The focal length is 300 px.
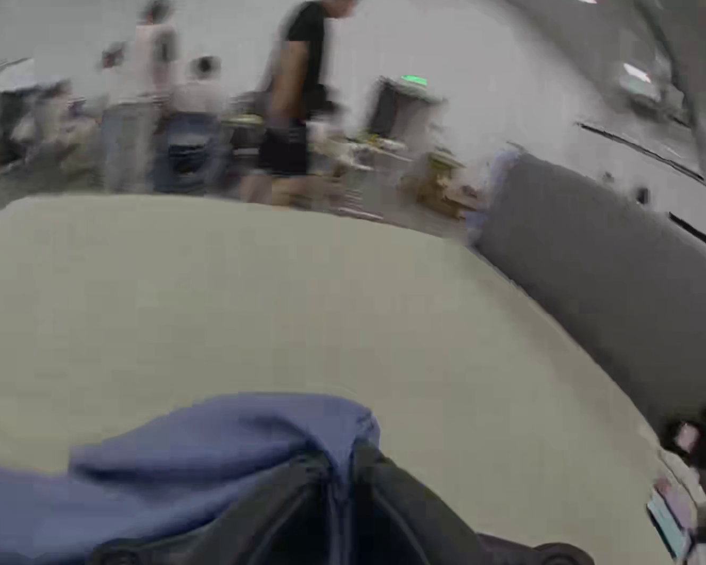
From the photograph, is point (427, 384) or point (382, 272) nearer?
point (427, 384)

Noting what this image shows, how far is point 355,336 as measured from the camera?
544 mm

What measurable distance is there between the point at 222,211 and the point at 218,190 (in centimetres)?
247.4

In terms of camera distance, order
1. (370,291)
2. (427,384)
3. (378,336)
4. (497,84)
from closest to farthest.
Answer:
(427,384), (378,336), (370,291), (497,84)

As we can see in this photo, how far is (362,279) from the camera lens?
2.510ft

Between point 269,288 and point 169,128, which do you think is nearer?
point 269,288

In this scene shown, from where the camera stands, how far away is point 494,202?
1257mm

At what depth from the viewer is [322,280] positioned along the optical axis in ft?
2.29

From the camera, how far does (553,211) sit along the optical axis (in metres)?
0.96

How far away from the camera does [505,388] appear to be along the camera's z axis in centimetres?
52.8

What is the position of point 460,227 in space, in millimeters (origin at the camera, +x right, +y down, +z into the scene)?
(1858, -972, 5012)

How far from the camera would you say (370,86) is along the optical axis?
5104 mm

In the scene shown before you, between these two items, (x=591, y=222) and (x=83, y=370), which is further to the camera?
(x=591, y=222)

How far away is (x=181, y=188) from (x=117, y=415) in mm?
3140

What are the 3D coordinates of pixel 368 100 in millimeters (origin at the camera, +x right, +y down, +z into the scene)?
(328, -3535, 5256)

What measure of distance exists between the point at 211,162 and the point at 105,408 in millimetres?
3051

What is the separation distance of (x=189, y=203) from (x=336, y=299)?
0.71m

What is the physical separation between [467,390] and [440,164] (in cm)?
611.4

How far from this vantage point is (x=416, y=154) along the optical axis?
6.23 m

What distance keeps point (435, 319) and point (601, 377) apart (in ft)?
1.93

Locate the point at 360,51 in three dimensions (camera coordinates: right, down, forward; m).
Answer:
(0.178, -4.357, 4.672)

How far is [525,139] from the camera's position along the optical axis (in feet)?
21.97

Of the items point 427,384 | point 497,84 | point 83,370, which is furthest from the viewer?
point 497,84
